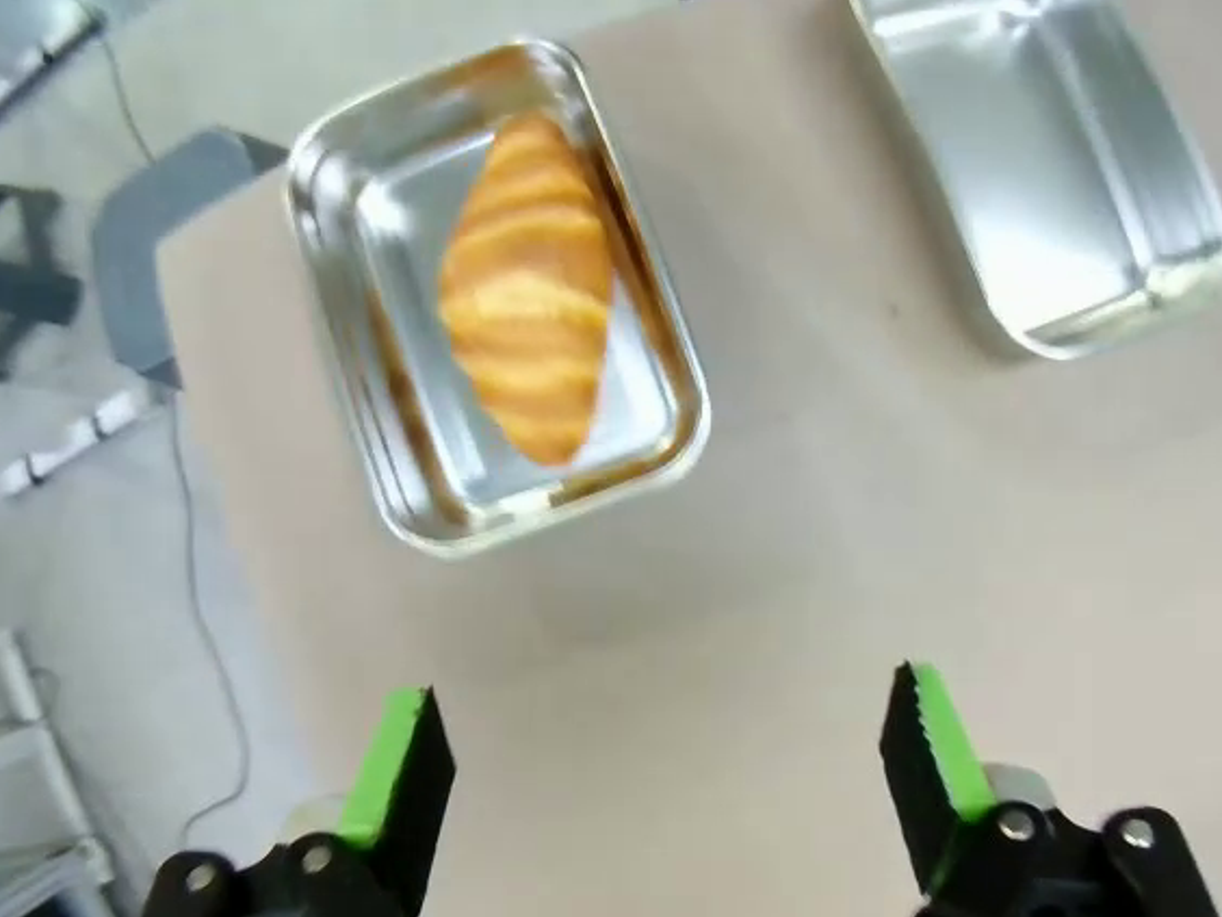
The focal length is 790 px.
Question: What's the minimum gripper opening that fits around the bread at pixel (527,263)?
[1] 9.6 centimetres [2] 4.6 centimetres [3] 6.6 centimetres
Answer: 3

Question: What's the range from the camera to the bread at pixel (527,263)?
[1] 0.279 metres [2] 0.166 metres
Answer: 1

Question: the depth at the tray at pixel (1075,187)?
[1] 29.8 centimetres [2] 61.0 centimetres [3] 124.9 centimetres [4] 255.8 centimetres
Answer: 1

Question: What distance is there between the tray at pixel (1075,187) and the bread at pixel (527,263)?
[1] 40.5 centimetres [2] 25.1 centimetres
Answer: 2

